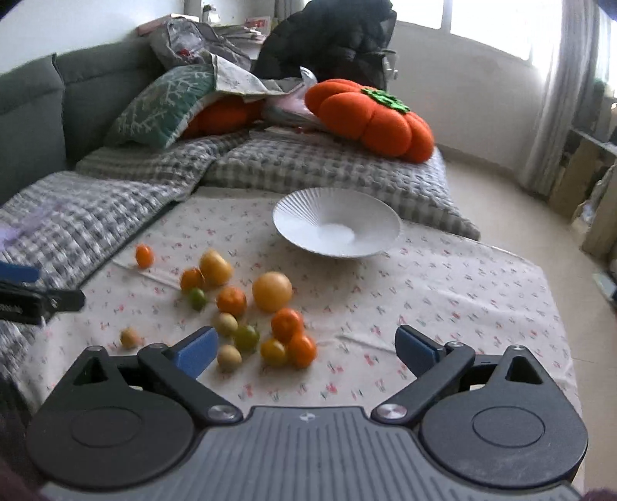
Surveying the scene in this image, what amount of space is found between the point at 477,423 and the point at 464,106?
8.452ft

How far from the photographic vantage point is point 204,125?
705 millimetres

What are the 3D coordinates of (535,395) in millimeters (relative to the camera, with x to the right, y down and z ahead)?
(59, 35, 50)

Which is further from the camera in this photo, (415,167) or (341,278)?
(415,167)

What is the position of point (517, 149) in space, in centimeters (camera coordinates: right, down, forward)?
(181.2, -96.8, 182.5)

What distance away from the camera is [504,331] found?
34.9cm

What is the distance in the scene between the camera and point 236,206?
0.56 metres

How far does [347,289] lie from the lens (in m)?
0.40

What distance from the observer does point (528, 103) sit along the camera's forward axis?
1.54 metres

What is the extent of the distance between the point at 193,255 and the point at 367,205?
322mm

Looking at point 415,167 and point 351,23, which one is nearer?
point 415,167

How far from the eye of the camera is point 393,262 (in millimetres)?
458

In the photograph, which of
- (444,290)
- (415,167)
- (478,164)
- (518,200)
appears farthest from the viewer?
(478,164)

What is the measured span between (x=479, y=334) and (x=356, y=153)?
19.30 inches

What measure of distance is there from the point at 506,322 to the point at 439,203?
0.28 m

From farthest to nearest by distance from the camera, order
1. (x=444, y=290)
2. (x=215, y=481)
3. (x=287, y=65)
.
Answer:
(x=287, y=65) → (x=444, y=290) → (x=215, y=481)

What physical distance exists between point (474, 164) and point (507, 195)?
555mm

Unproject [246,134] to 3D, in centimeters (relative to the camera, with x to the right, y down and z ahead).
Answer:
(-18.2, -38.8, 79.9)

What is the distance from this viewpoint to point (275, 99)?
75.7cm

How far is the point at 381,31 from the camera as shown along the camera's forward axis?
1.06m

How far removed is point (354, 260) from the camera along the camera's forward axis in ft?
1.48

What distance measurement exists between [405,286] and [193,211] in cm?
42.2

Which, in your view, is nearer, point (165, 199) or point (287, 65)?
point (165, 199)
